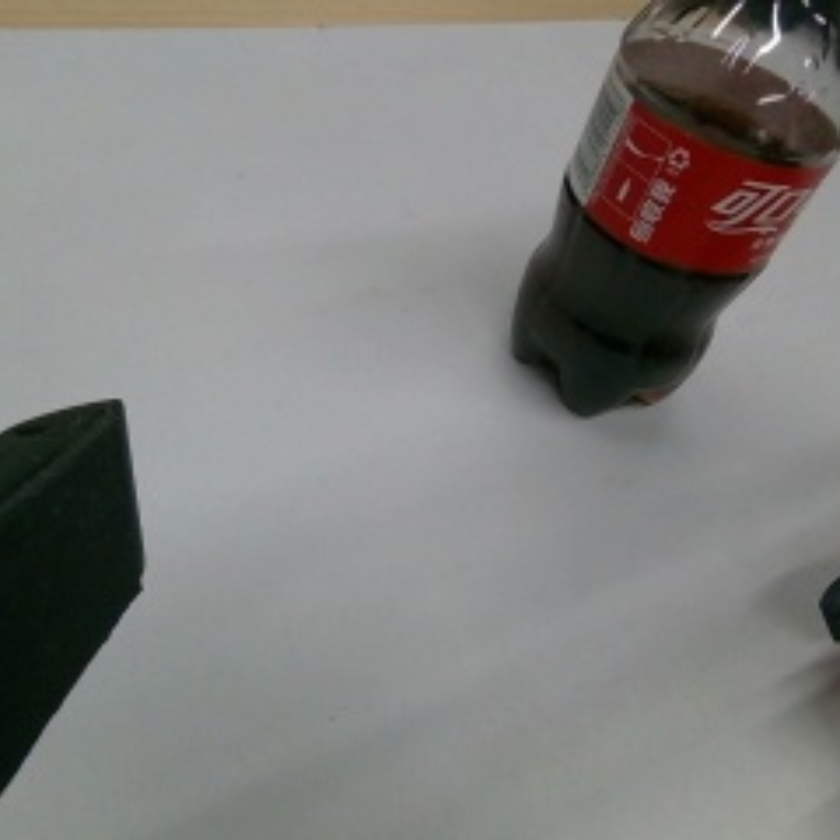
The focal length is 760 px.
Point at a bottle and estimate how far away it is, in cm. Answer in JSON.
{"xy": [726, 113], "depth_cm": 17.2}
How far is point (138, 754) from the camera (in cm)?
15.8
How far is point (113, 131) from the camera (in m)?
0.28
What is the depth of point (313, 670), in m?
0.18
